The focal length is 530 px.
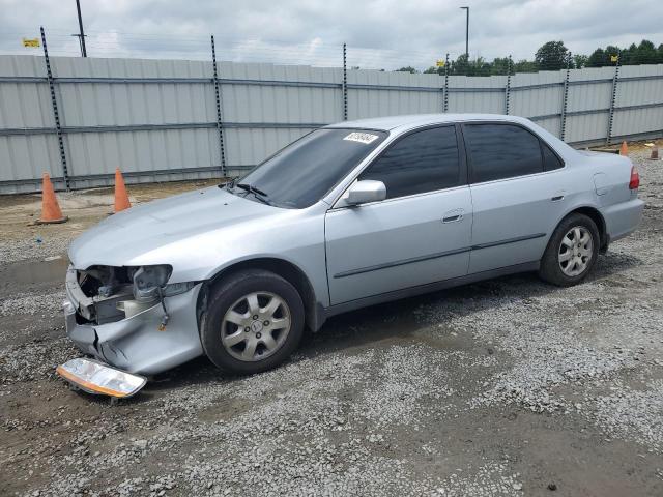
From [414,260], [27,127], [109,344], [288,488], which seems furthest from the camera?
[27,127]

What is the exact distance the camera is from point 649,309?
440 centimetres

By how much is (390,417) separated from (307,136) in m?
2.72

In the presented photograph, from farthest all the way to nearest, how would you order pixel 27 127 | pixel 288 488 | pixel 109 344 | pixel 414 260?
1. pixel 27 127
2. pixel 414 260
3. pixel 109 344
4. pixel 288 488

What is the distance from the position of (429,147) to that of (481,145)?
1.73ft

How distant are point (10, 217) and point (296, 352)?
304 inches

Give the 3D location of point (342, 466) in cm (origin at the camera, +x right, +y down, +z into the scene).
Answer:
(5, 105, 256)

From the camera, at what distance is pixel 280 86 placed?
13.3 metres

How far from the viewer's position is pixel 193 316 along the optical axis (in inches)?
129

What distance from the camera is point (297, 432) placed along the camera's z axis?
2840 millimetres

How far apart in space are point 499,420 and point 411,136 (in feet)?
7.31

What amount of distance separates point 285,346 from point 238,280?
0.58m

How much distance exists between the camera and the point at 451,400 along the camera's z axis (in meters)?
3.12

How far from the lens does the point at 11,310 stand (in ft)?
15.8

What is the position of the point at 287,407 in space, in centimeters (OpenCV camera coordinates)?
(-26, 92, 308)

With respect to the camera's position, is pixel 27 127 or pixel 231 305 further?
pixel 27 127

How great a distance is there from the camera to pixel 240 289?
3.33 metres

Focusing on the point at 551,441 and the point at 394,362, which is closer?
the point at 551,441

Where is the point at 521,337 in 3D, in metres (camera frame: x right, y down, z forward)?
(1.41, 0.66, 3.94)

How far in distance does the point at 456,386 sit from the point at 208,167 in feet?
35.5

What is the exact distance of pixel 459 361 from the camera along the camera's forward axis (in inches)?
141

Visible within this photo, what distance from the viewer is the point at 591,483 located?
2.43 metres

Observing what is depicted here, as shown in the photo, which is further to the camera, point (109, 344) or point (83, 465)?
point (109, 344)
